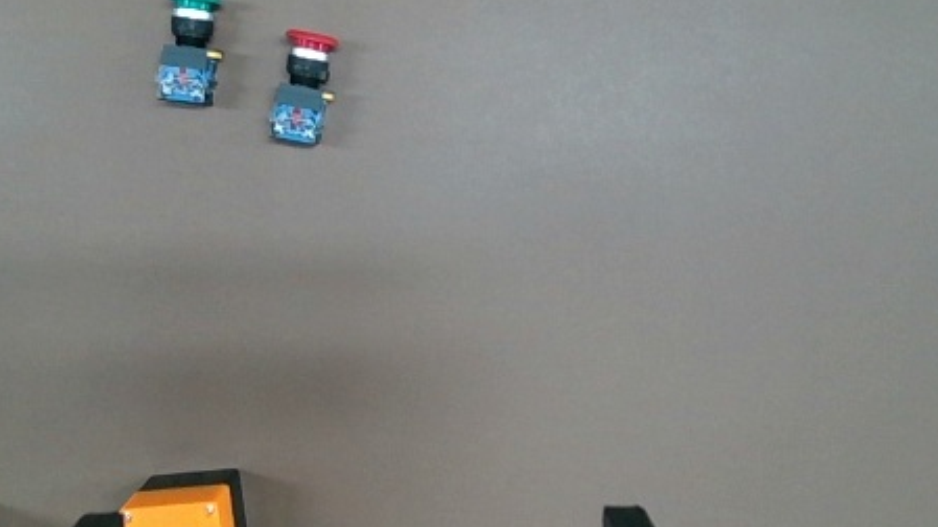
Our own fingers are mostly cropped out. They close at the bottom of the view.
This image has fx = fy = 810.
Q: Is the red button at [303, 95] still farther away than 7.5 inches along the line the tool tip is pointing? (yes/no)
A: Yes
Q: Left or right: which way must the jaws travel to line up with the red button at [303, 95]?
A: Left
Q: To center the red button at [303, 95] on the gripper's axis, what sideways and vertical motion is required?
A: Left 2.6 inches, up 4.2 inches
